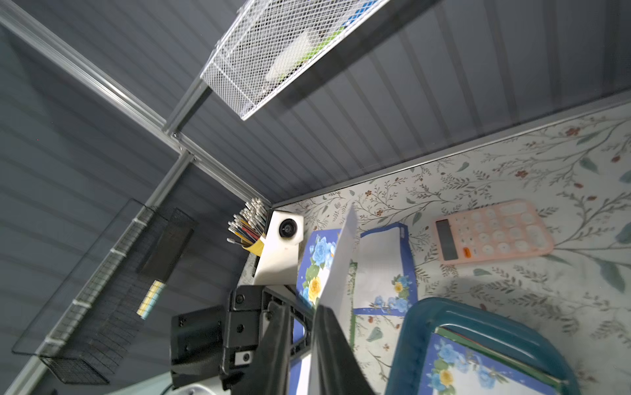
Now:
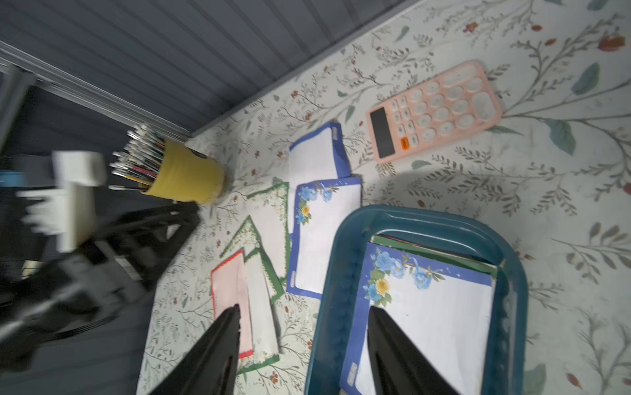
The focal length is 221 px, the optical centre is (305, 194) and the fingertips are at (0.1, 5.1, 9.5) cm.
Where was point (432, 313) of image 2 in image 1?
out of view
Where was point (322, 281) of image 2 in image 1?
[390, 361]
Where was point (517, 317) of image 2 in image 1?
out of view
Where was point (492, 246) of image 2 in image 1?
[556, 362]
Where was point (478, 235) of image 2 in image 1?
[541, 349]
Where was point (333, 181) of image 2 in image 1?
[399, 271]
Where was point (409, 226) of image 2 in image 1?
[473, 325]
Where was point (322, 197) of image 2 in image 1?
[388, 283]
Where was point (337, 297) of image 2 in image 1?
[402, 378]
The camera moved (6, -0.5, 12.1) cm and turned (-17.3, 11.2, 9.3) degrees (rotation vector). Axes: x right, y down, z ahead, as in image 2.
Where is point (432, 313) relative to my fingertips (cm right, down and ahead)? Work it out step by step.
Match in image 1: out of view, so can't triangulate
Estimated depth ~ 23.8 cm
Right of the camera ~ 13.7 cm
Down from the camera ~ 12.0 cm
Offset = (right, down, depth) - fingertips = (13.7, 12.0, 23.8) - (0.1, 5.1, 9.5) = (13.6, 6.9, 14.3) cm
Between the fingers? no
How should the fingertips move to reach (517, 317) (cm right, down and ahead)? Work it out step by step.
Match in image 1: out of view, so can't triangulate
Estimated depth ~ 16.2 cm
Right of the camera ~ 15.5 cm
Down from the camera ~ 8.4 cm
Offset = (right, down, depth) - fingertips = (15.5, 8.4, 16.2) - (0.1, 5.1, 9.5) = (15.4, 3.3, 6.7) cm
Between the fingers? no
